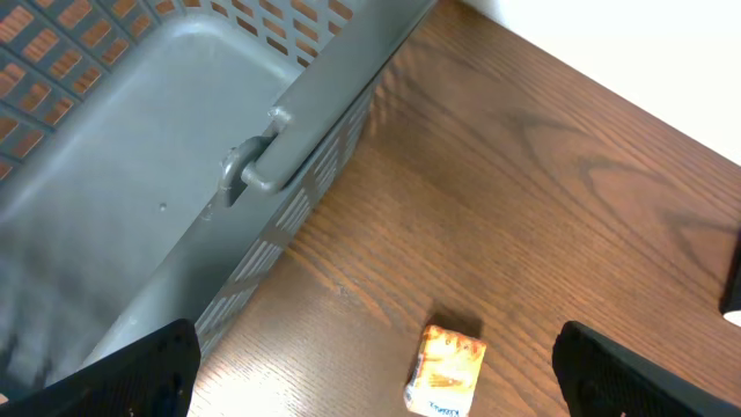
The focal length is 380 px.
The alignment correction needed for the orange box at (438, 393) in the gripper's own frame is 55 mm right and 211 mm down.
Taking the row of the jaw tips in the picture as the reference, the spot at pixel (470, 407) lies below it.
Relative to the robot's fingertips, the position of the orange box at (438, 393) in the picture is lower.
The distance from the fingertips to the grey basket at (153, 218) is 339 mm.
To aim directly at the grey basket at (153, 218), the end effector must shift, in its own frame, down.
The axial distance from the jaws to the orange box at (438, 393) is 149 mm.
